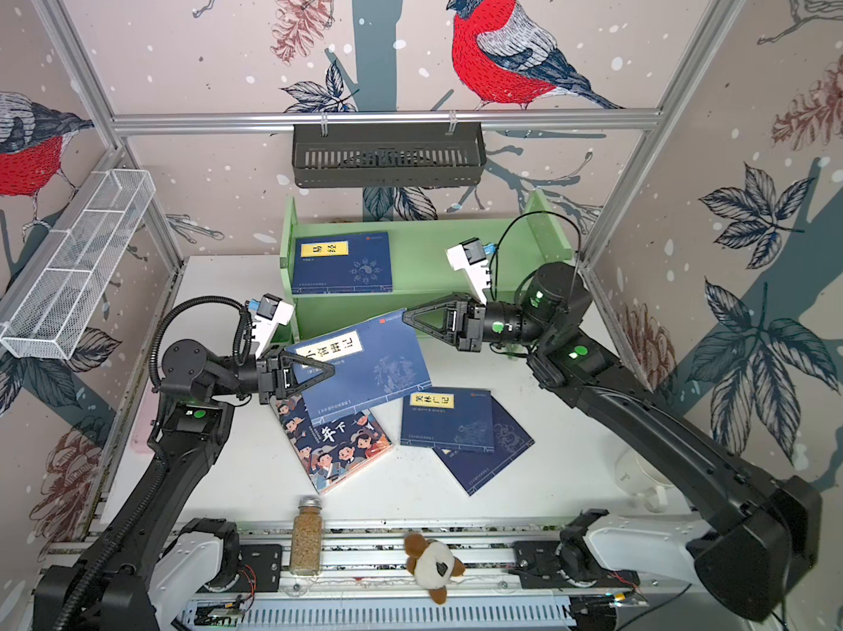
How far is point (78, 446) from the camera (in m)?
0.855
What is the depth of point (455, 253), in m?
0.577
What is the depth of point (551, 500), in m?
0.820
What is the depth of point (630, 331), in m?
1.087
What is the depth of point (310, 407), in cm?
62.8
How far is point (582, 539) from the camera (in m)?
0.640
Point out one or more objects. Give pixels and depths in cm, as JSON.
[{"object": "dark hanging perforated basket", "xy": [347, 154], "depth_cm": 107.7}, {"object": "glass jar of grains", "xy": [307, 532], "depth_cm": 74.0}, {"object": "brown white plush toy", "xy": [426, 559], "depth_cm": 73.2}, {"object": "dark blue bottom book", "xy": [473, 469], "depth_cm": 84.5}, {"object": "white wire mesh tray", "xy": [76, 283], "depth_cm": 76.3}]
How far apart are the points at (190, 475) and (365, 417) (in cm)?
43.1
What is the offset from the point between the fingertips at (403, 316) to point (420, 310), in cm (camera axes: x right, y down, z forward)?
2.3, -1.0, -1.1
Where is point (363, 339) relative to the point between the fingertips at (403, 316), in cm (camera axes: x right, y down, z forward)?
-5.6, 3.3, 0.8
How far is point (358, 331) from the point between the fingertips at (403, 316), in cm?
6.6
